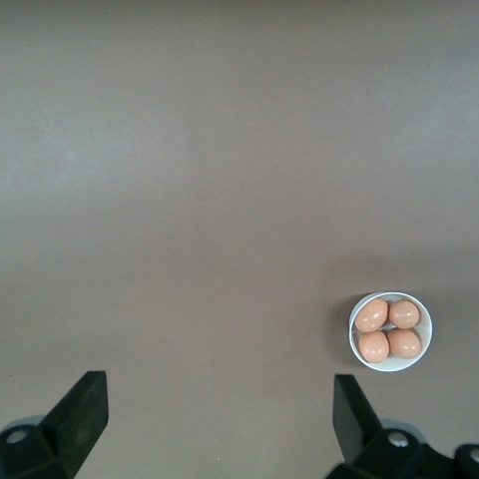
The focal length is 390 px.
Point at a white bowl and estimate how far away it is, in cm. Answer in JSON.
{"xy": [393, 363], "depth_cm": 56.0}
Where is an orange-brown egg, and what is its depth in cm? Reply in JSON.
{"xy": [404, 343], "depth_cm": 54.6}
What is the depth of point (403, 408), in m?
0.611
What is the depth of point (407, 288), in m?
0.584
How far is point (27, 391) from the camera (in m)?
0.609
